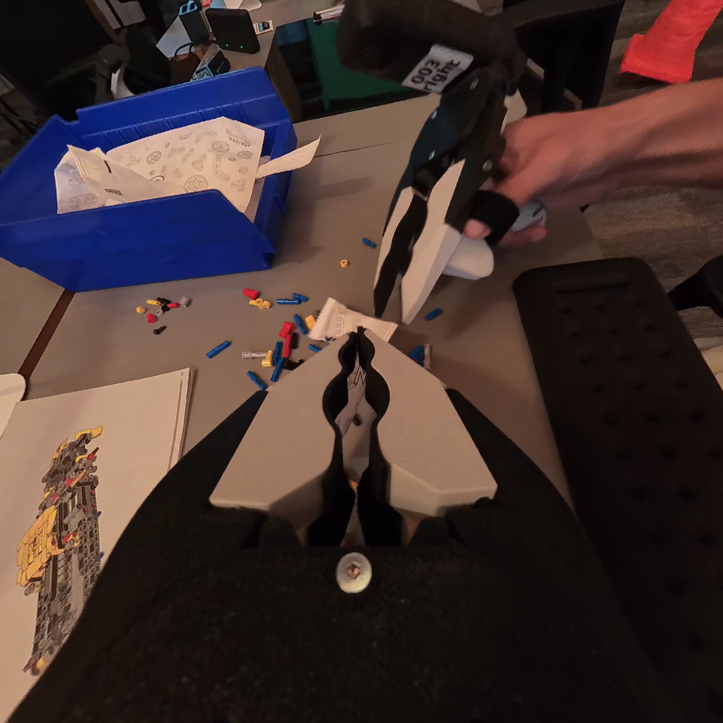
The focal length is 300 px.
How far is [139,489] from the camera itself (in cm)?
24.5

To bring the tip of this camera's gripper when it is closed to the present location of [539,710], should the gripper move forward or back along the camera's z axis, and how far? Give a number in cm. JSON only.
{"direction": "back", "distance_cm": 11.5}

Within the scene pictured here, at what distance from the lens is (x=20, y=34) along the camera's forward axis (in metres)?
0.766

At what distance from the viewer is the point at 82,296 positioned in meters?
0.371

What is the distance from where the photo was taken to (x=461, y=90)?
198mm

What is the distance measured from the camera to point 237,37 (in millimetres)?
630

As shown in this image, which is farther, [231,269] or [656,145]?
[231,269]

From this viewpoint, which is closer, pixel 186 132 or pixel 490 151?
pixel 490 151

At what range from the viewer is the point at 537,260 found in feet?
0.922

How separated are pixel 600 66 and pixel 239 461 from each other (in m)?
1.068

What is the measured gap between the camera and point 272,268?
1.104ft

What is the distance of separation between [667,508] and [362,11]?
311 millimetres

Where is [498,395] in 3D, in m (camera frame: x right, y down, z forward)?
(0.104, 0.026, 0.231)

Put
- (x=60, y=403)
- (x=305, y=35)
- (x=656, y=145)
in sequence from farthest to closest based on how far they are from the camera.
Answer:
(x=305, y=35)
(x=60, y=403)
(x=656, y=145)

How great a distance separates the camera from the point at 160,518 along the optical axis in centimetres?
6.1

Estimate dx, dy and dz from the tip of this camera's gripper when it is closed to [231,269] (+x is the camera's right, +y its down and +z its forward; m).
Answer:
(-0.143, -0.086, 0.181)

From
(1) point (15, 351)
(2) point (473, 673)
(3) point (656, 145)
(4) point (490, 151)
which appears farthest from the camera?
(1) point (15, 351)

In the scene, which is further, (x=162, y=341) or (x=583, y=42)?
(x=583, y=42)

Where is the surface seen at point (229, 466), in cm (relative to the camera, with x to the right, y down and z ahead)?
(-3.1, 2.5, 7.1)

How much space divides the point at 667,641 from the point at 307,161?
1.424ft

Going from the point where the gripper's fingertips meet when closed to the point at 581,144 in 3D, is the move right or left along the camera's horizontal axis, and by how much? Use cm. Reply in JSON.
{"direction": "right", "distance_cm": 14.1}

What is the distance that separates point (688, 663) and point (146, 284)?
518 mm

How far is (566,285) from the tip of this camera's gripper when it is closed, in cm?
19.2

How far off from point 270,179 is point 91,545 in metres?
0.364

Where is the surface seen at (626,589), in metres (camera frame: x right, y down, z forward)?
(0.139, 0.120, 0.159)

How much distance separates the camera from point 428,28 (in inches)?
6.55

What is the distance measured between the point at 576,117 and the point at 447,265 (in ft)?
0.437
